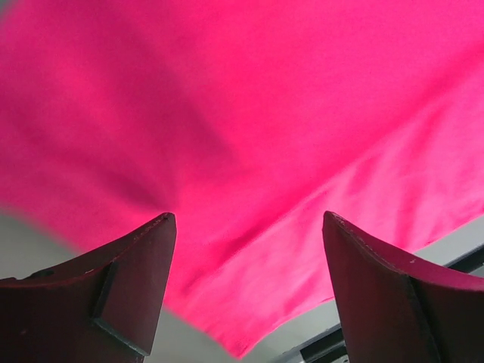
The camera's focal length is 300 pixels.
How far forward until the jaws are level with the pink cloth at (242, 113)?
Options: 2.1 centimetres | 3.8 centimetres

3.8 centimetres

